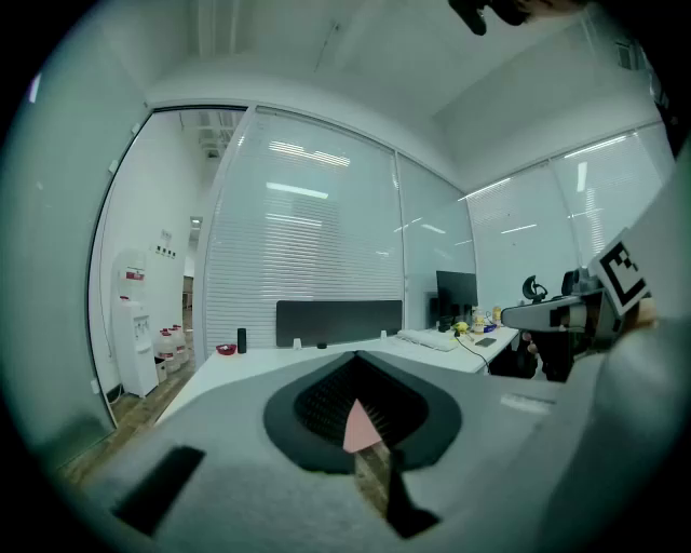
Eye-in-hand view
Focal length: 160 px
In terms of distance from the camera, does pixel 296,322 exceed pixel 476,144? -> nope
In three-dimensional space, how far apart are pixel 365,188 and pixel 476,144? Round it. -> 2.0 meters or so.
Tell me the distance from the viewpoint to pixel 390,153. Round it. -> Roughly 1.2 meters.
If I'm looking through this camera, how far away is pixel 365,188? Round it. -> 1.1 meters, roughly.
